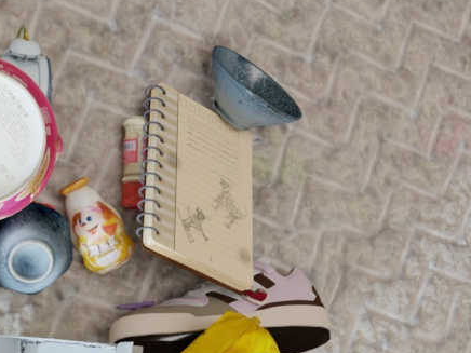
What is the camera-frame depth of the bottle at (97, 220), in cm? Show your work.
Edges: (72, 182), (116, 269)
Physical size across the view: about 11.2 cm
Size in pixels = sqrt((116 - 72)^2 + (269 - 182)^2) = 97 px
Focal length: about 990 px
Depth = focal length * physical size / size in pixels = 990 * 11.2 / 97 = 114.3 cm
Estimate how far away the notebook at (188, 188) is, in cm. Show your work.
Edges: (154, 85), (249, 289)
Physical size across the view: about 26.3 cm
Size in pixels = sqrt((249 - 154)^2 + (289 - 85)^2) = 225 px
Depth = focal length * physical size / size in pixels = 990 * 26.3 / 225 = 115.7 cm
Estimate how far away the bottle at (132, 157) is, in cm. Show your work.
Edges: (135, 115), (132, 209)
Physical size across the view: about 11.1 cm
Size in pixels = sqrt((135 - 132)^2 + (209 - 115)^2) = 94 px
Depth = focal length * physical size / size in pixels = 990 * 11.1 / 94 = 116.9 cm
